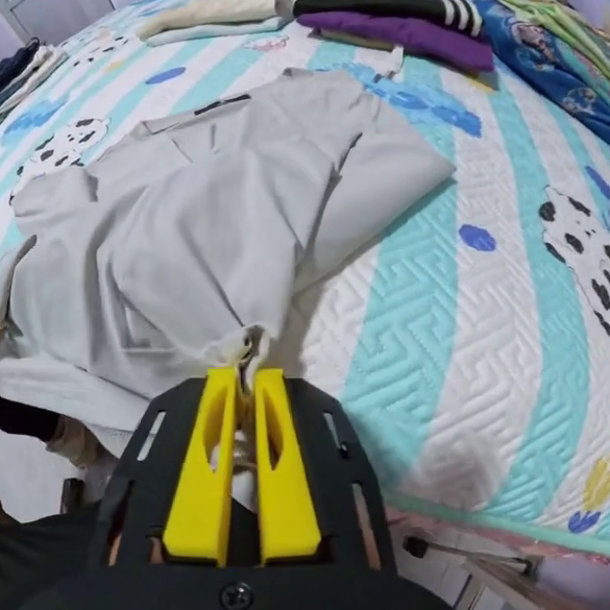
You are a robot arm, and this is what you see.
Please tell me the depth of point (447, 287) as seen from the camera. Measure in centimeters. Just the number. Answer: 21.9
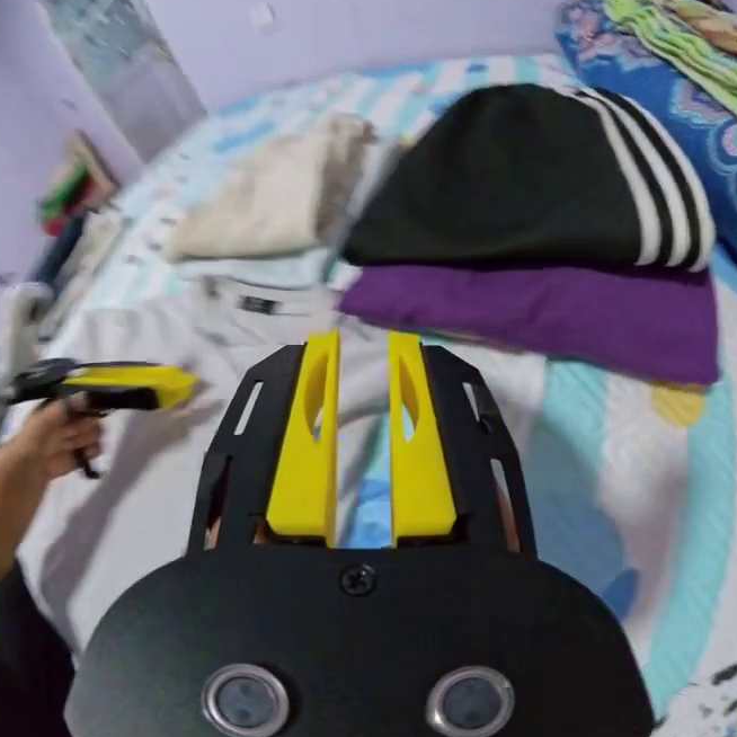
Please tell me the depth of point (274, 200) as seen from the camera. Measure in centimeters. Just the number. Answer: 36.5
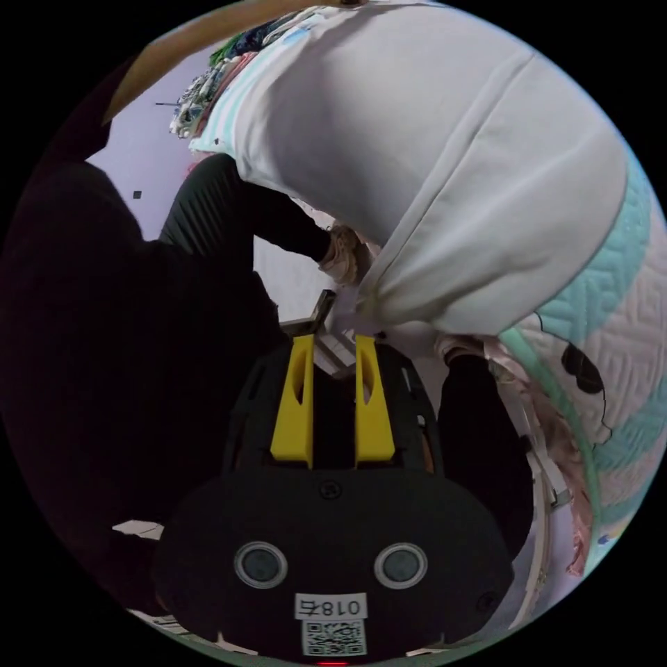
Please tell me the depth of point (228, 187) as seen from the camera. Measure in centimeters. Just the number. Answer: 29.3
